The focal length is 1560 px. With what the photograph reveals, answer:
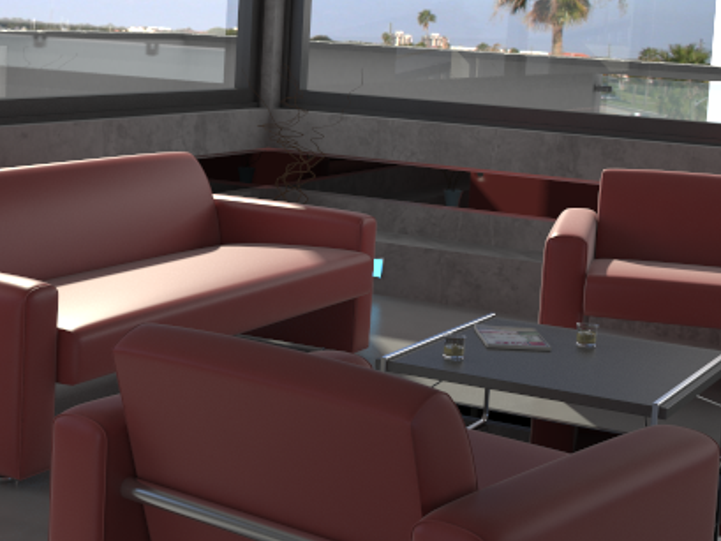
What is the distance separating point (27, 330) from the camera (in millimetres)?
4923

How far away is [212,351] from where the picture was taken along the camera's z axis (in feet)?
10.7

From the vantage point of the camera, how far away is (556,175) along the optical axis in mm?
8738

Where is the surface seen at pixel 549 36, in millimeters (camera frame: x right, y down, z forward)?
(1060, -1324, 8847)

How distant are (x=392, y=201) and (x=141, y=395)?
5.88 meters

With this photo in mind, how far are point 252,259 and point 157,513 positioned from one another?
123 inches

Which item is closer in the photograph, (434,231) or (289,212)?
(289,212)

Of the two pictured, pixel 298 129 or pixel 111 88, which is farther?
pixel 298 129

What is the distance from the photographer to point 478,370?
525cm

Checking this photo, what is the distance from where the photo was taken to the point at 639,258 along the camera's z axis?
754 cm

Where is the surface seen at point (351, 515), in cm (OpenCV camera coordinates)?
(-2, 49, 315)

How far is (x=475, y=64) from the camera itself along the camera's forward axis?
9.06 m

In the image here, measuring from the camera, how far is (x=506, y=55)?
29.4 feet

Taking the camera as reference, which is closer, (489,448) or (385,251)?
(489,448)

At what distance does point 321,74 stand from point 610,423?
12.5ft

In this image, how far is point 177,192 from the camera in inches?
278

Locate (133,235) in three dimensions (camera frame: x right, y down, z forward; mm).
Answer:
(-982, -152, 6700)

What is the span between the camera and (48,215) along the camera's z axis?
620 cm

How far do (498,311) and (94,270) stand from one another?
2900 millimetres

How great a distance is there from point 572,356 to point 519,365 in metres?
0.28

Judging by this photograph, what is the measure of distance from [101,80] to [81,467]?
4899mm

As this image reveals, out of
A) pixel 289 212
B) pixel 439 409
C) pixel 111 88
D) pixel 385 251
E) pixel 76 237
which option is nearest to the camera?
pixel 439 409

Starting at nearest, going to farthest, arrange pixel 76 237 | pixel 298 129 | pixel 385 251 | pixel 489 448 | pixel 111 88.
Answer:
pixel 489 448 → pixel 76 237 → pixel 111 88 → pixel 385 251 → pixel 298 129
